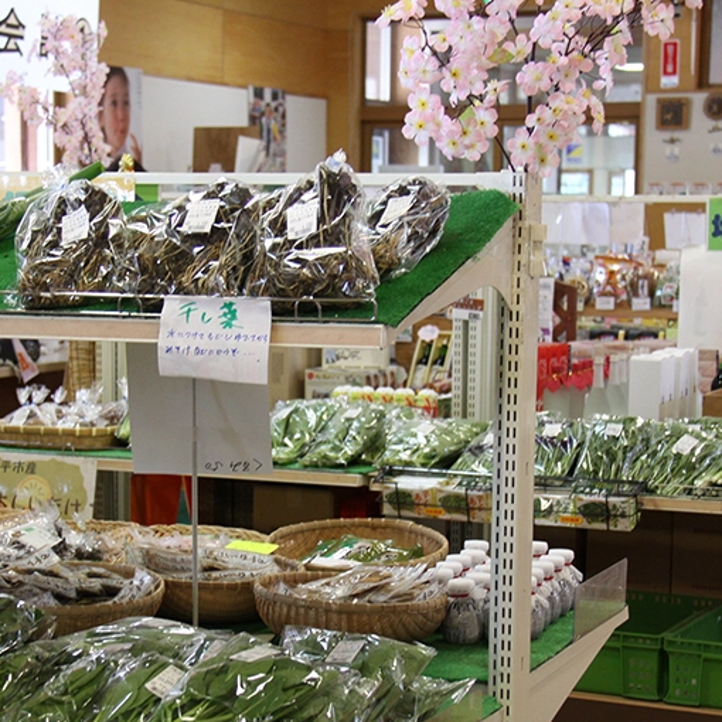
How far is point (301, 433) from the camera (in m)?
5.391
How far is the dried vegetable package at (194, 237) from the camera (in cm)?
226.6
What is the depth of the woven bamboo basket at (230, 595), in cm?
286.9
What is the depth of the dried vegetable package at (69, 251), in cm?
232.0
